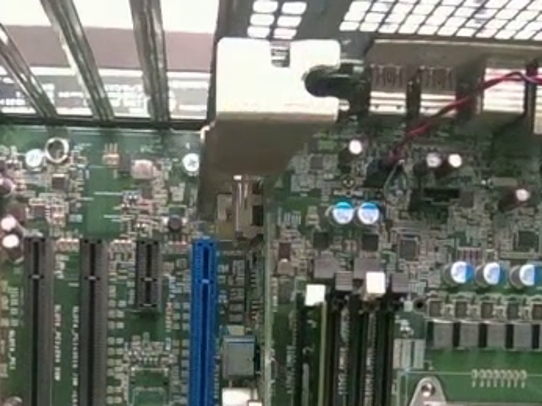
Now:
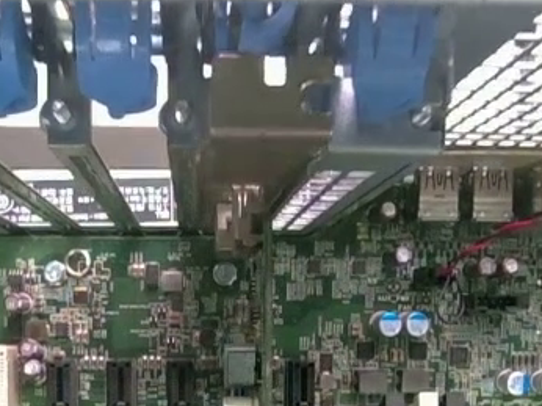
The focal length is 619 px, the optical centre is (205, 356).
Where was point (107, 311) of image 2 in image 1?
[82, 196]
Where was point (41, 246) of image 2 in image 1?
[23, 135]
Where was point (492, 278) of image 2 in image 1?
[440, 176]
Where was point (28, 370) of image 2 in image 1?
[7, 243]
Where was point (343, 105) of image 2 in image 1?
out of view
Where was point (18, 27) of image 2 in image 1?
out of view
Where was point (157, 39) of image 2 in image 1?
out of view
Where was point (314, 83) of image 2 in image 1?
out of view
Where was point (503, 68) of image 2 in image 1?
out of view
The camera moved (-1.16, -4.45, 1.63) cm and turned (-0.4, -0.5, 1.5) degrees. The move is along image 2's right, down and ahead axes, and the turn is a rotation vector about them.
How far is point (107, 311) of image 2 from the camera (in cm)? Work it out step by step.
In image 1: (82, 196)
Lens distortion: small
Without the rotation = (82, 196) rotated by (0.4, 0.5, -1.5) degrees = (83, 195)
Disparity in y = 195 − 311 = -116 px
Pixels from centre = 195 − 356 = -161 px
Depth = (focal length × move down − pixels from centre × move ahead) ÷ disparity = (619 × (-4.45) − (-161) × 1.63) ÷ (-116) = (-2754.55 − (-262.43)) ÷ (-116) = -2492.12 ÷ (-116) = 21.5 cm
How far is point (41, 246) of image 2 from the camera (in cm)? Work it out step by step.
In image 1: (23, 135)
Lens distortion: small
Without the rotation = (23, 135) rotated by (0.4, 0.5, -1.5) degrees = (23, 135)
Disparity in y = 135 − 246 = -111 px
Pixels from centre = 135 − 356 = -221 px
Depth = (focal length × move down − pixels from centre × move ahead) ÷ disparity = (619 × (-4.45) − (-221) × 1.63) ÷ (-111) = (-2754.55 − (-360.23)) ÷ (-111) = -2394.32 ÷ (-111) = 21.6 cm
